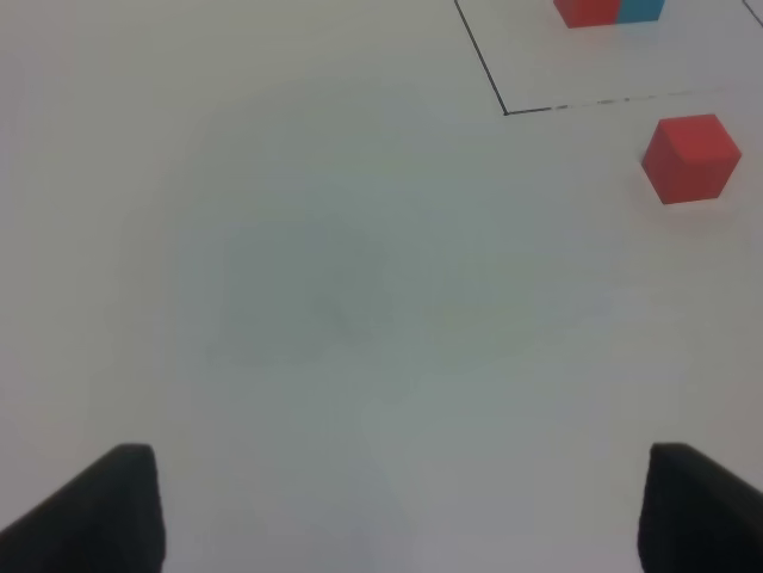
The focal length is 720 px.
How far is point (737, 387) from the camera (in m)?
0.400
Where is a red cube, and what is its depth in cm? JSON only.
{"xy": [690, 156], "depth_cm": 46.2}
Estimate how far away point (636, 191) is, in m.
0.491
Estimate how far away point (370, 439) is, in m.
0.380
